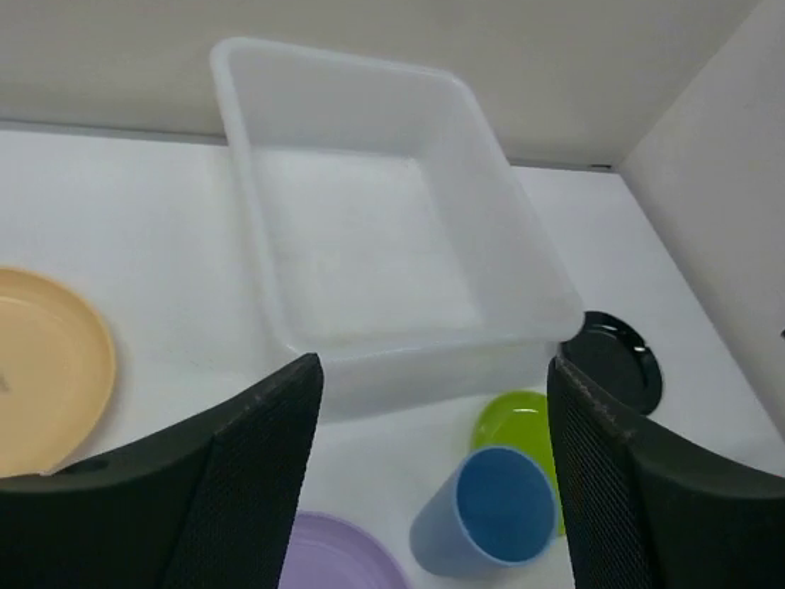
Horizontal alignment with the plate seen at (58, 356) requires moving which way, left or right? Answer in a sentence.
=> Relative to my fingers, the plate seen at (58, 356) is on my left.
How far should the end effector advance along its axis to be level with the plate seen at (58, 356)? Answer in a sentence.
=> Along the tool axis, the plate seen at (58, 356) sits beyond the tool tip by 16.5 cm.
